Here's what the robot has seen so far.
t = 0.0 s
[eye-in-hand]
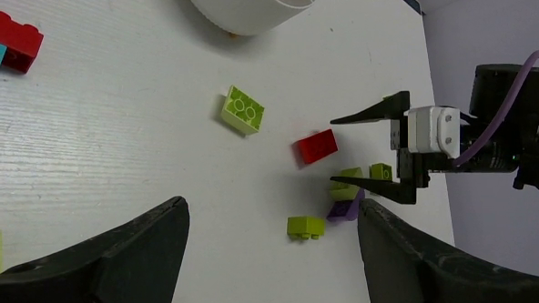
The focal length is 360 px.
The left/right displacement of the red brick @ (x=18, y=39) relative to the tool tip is 7 inches to the left.
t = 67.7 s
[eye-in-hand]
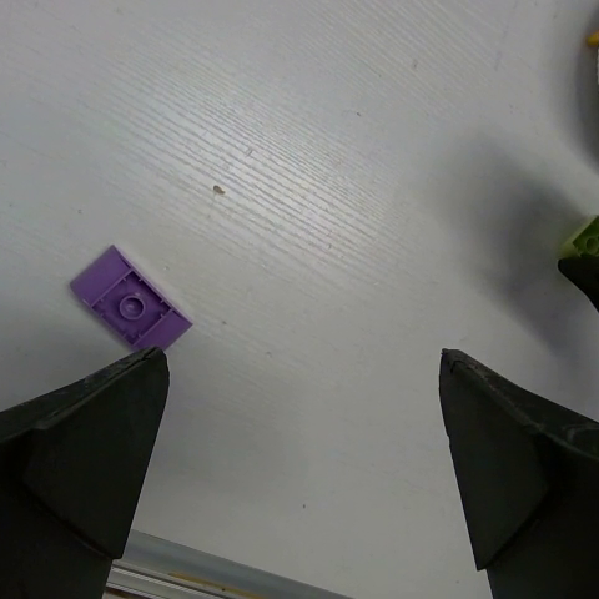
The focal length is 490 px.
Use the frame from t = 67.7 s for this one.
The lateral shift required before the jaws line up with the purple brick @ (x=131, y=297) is 4 inches to the left.
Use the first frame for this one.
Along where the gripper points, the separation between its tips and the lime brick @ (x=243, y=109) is 8 inches.
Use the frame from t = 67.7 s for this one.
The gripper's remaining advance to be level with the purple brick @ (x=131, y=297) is 3 inches.
